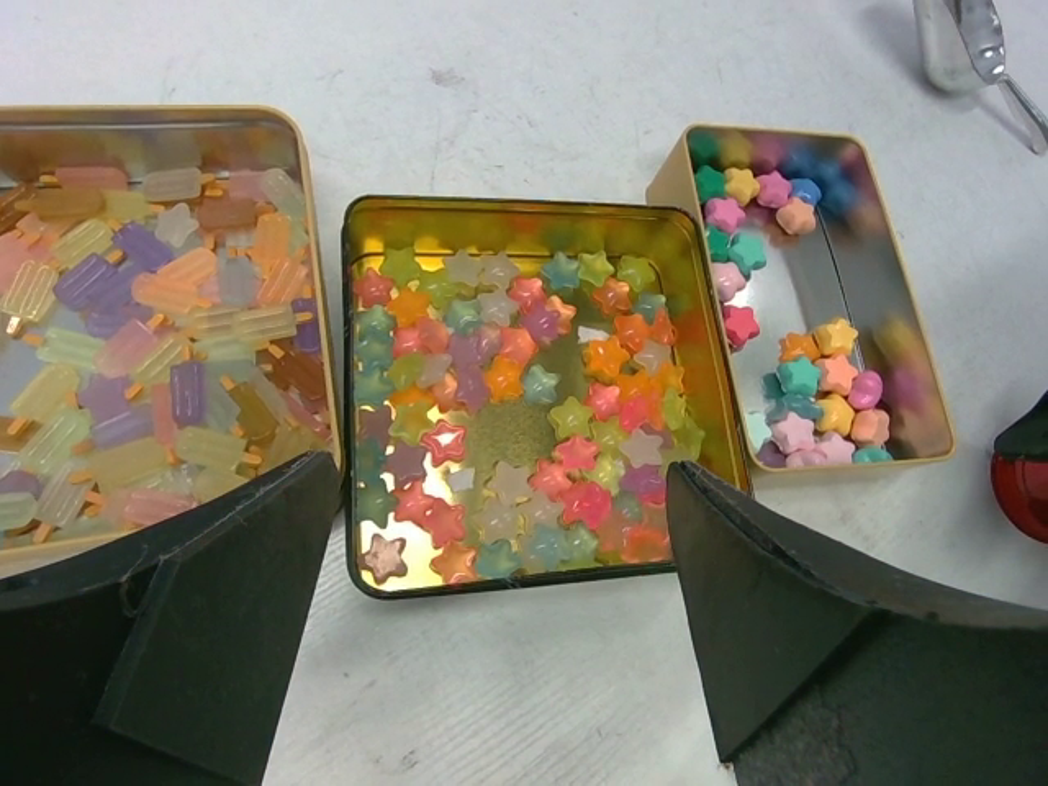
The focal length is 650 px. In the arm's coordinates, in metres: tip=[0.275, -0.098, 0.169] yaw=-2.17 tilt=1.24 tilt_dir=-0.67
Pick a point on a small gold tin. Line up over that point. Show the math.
Small gold tin: at (835, 271)
Spot straight below the gripper: (444, 550)
Offset right in the picture ≈ 0.229 m
Offset up in the picture ≈ 0.176 m
Picture right, in the arm's axes = (cos(yaw), sin(yaw)) = (cos(-2.17), sin(-2.17)) = (-0.564, -0.826)
Picture up, in the arm's axes = (-sin(yaw), cos(yaw)) = (0.826, -0.564)
Move = offset right * picture right + offset up * picture up = 0.229 * (-0.564, -0.826) + 0.176 * (0.826, -0.564) = (0.016, -0.288) m
New position = tip + move = (0.275, -0.098) + (0.016, -0.288) = (0.291, -0.386) m
Distance to move = sqrt(0.016^2 + (-0.288)^2) = 0.288 m
Lined up before moving (within 0.02 m)? 0.288 >= 0.02, so no
